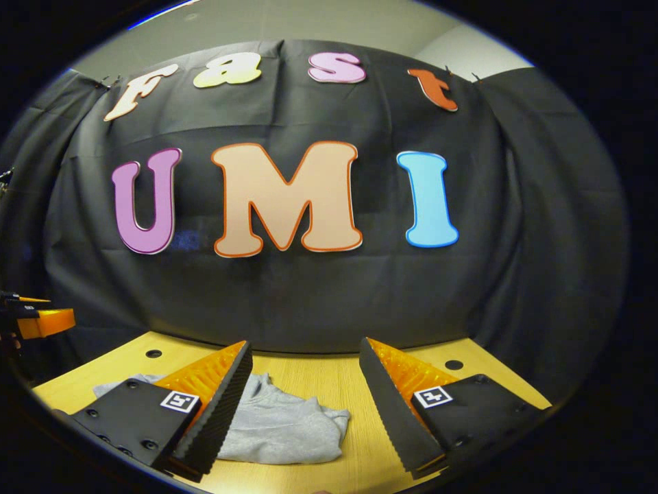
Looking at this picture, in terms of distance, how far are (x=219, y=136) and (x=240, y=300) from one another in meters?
0.498

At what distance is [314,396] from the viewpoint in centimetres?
37.9

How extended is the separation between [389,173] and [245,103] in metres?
0.465

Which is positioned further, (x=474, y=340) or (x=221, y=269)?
(x=474, y=340)

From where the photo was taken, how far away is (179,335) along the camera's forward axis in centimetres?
52.4

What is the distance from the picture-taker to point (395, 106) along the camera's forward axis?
54.6cm

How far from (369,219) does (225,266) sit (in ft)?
1.225

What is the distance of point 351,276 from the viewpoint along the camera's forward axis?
1.714 ft

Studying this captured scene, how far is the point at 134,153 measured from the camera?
40.2 cm

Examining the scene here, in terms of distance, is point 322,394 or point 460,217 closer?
point 322,394

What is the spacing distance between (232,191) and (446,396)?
0.540m

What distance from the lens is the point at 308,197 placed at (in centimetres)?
50.0

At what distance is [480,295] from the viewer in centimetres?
55.0

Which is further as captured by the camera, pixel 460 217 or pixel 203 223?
pixel 460 217

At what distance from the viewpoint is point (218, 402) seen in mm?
55

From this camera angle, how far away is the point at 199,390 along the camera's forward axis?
5.9 cm

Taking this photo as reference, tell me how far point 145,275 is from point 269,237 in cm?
40.8

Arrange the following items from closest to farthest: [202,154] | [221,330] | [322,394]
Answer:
[322,394] → [202,154] → [221,330]

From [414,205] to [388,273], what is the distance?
0.208m

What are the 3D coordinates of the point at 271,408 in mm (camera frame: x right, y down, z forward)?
(-106, 374, 323)

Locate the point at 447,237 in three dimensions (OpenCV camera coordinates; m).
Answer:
(0.325, -0.030, 0.539)

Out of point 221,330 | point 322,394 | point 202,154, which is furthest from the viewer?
point 221,330

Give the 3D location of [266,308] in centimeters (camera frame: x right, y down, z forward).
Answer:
(-15.2, 17.4, 51.4)
